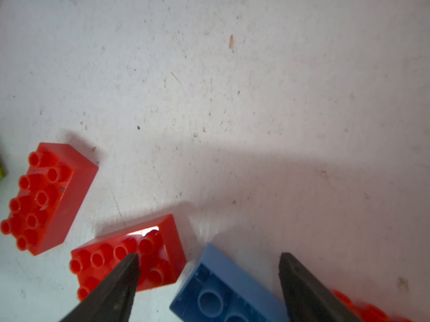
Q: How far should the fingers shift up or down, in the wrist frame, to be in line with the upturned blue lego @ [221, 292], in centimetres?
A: Down 1 cm.
